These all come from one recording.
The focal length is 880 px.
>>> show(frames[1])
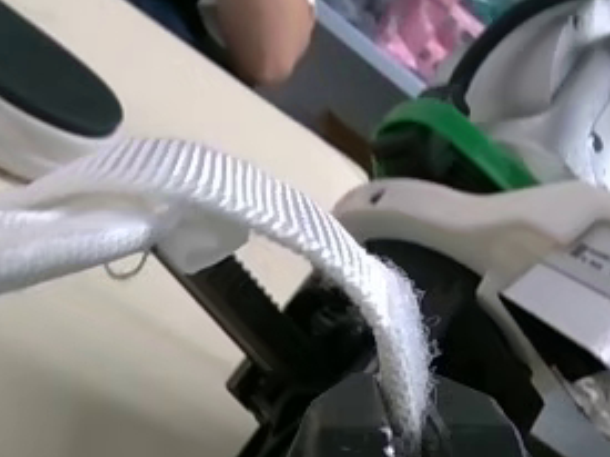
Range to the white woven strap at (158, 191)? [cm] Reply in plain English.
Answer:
Maybe 7.4 cm.
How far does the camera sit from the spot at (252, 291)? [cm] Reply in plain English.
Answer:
The depth is 18.3 cm.
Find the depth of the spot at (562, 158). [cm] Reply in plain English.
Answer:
It's about 19.3 cm away.
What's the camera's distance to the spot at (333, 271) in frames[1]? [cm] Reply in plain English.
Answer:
Its depth is about 7.9 cm.
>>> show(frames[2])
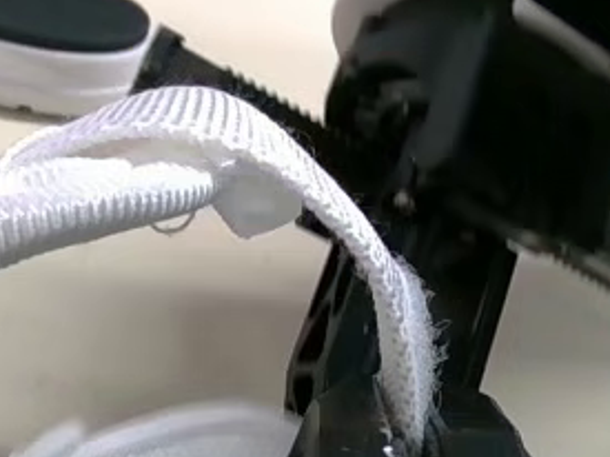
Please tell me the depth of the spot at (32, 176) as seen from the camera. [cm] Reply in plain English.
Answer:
Maybe 7.5 cm.
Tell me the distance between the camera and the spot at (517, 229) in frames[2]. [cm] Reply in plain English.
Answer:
Somewhere near 14.6 cm.
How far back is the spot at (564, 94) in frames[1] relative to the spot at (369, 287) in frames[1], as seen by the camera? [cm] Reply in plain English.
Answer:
Close to 12.3 cm.
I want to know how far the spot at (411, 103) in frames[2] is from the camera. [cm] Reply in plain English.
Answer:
I'd estimate 16.1 cm.
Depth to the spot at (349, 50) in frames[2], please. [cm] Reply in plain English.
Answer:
17.3 cm or so.
